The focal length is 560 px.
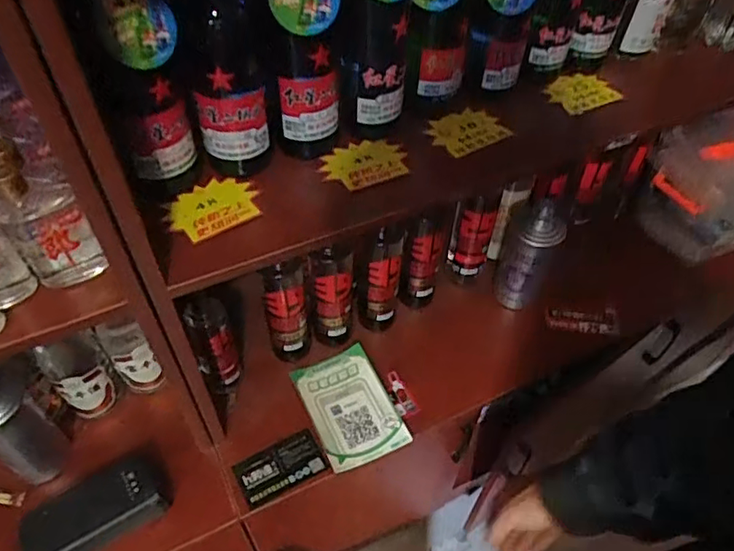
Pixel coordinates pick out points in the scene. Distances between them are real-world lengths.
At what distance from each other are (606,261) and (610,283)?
43 mm

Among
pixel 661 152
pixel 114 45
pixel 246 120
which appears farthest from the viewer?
pixel 661 152

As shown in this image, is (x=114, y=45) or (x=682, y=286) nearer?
(x=114, y=45)

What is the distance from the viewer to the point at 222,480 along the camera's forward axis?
75.5 cm

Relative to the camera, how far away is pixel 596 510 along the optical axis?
1.766 feet

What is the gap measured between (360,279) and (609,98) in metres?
0.42

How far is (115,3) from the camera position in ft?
1.48

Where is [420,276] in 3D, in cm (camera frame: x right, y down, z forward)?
(8.4, 0.2, 88.2)

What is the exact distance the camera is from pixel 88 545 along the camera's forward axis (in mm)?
667

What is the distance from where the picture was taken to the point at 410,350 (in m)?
0.92

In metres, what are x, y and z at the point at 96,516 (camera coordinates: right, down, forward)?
(-0.327, 0.291, 0.673)

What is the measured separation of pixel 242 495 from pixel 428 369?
0.36 meters

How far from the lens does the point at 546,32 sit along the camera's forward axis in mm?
694

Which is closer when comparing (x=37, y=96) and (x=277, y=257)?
(x=37, y=96)

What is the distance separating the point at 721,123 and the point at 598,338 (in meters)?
0.41

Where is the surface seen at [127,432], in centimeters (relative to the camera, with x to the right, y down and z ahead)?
(-35.6, 23.3, 82.8)

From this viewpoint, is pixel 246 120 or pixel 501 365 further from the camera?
pixel 501 365

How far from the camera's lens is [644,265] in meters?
1.02

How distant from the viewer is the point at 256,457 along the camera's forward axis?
30.54 inches

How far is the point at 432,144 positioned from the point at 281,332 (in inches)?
13.32

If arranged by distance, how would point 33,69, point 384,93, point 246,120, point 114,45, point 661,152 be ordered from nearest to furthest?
point 33,69
point 114,45
point 246,120
point 384,93
point 661,152

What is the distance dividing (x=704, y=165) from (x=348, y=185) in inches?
26.17

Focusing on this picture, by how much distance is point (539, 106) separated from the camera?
0.73 meters
